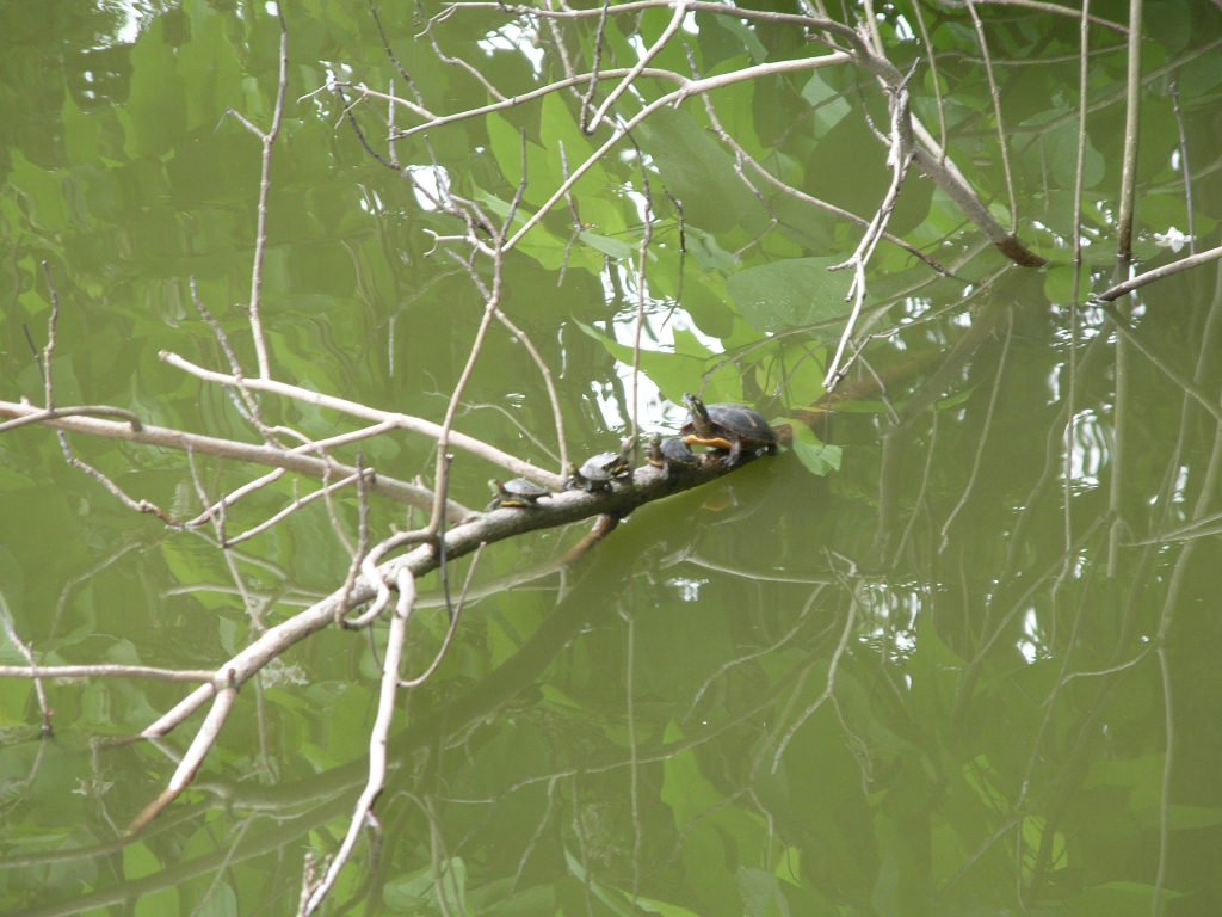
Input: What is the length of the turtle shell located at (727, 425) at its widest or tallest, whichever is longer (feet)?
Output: ~0.5 feet.
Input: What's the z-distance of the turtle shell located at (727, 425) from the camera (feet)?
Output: ~9.8 feet.
